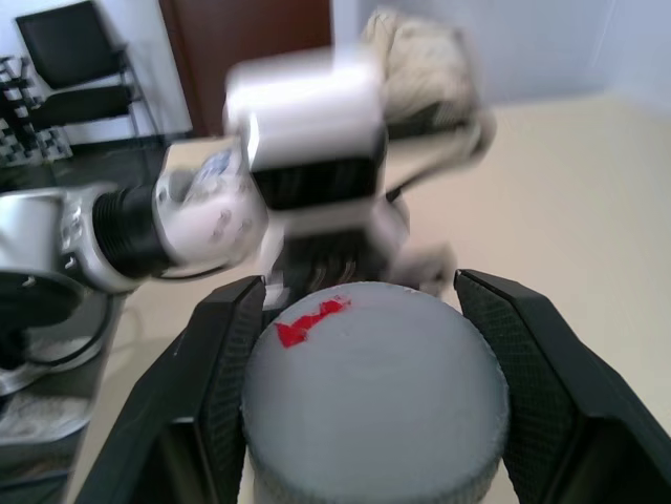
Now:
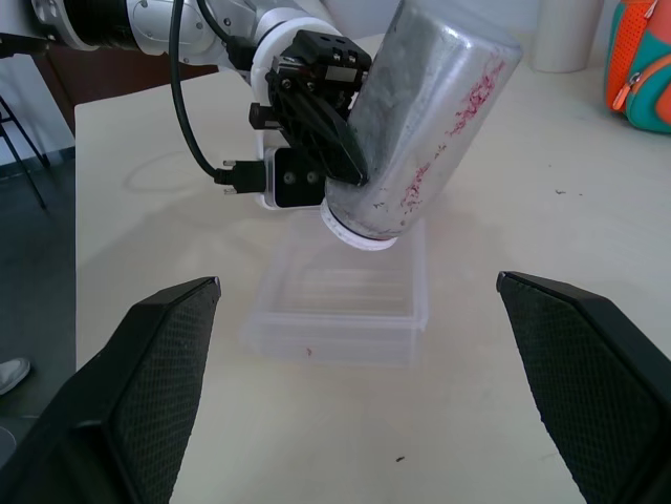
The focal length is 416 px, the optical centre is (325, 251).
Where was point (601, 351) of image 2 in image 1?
on the gripper
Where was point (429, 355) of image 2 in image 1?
out of view
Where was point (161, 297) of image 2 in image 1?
on the gripper
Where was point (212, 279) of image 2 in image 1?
on the gripper
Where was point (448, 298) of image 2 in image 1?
out of view
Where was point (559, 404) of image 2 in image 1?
on the gripper
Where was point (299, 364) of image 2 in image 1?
out of view
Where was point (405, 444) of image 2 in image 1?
out of view
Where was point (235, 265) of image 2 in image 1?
out of view
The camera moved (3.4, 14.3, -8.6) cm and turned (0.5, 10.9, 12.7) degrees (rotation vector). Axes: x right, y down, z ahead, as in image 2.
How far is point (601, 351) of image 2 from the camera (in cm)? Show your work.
Match in image 1: it moves with the camera, so can't triangulate
Depth: about 6.6 cm
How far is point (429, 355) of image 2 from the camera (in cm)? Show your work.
Match in image 1: out of view, so can't triangulate
Depth: about 22.5 cm
